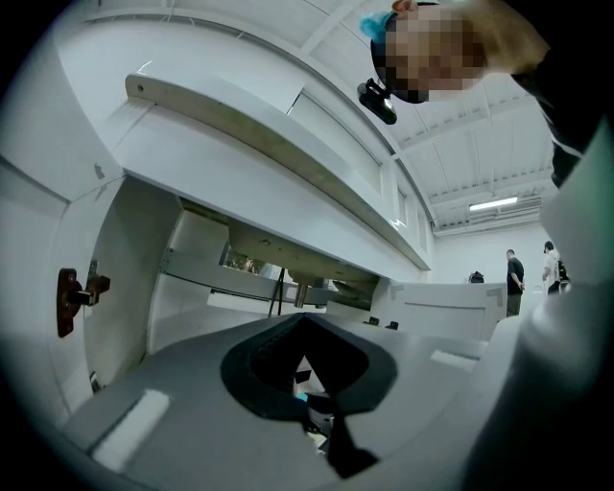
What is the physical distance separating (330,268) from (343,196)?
187 mm

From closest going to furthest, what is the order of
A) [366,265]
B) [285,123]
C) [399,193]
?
[285,123], [366,265], [399,193]

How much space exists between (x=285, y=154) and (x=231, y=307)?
1.917 ft

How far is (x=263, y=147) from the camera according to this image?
0.523ft

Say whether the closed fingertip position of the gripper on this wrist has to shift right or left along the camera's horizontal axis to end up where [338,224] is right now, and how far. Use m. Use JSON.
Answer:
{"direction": "right", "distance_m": 0.053}

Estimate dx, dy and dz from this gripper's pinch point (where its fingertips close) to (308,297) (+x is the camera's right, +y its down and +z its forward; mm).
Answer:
(29, 219, 580)

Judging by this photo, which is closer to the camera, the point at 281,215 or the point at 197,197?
the point at 197,197

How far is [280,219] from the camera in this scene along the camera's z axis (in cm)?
17.5

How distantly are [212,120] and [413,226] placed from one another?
2.960m

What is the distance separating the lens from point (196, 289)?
0.461 metres

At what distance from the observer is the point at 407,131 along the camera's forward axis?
1569mm

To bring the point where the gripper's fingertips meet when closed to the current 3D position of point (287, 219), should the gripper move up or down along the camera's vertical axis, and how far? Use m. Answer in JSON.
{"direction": "up", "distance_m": 0.083}

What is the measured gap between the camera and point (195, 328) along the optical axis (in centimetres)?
43.8

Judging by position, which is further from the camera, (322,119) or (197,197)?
(322,119)

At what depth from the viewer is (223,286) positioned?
48.5 cm

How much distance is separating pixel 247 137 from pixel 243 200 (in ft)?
0.265

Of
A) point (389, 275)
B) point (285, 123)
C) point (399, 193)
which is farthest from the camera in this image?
point (399, 193)

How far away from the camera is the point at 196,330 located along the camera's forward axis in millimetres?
438

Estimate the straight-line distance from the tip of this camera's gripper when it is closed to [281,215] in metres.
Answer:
0.114

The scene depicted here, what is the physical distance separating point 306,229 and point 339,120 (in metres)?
2.027

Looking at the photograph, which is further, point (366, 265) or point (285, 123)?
point (366, 265)

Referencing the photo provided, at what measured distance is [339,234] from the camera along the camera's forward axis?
0.233m

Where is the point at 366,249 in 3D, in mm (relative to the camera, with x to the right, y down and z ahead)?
(134, 15, 280)

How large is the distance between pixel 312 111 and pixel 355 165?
0.761m

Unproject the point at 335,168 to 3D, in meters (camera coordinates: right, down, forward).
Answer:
(0.048, -0.105, 0.189)

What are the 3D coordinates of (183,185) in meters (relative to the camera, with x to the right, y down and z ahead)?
(-0.115, -0.056, 0.114)

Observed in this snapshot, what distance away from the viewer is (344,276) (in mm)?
391
